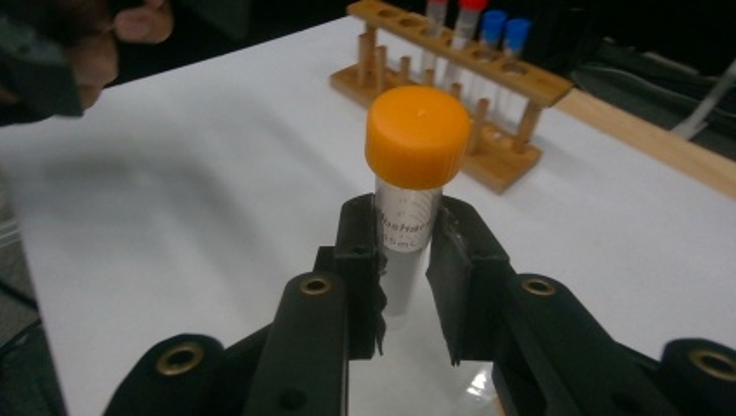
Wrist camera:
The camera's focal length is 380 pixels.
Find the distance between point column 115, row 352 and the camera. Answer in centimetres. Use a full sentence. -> From where the picture was taken, point column 115, row 352 is about 23.7 centimeters away.
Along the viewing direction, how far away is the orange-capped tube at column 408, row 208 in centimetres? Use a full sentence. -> The camera's distance to the orange-capped tube at column 408, row 208 comes out to 7.5 centimeters.
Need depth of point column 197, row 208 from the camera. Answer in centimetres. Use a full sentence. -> Along the camera's viewing axis, point column 197, row 208 is 31.7 centimeters out.
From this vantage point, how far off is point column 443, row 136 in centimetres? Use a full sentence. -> The camera sees point column 443, row 136 at a depth of 6.1 centimeters.
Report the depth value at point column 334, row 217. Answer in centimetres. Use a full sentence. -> Measured from the camera, point column 334, row 217 is 31.4 centimeters away.
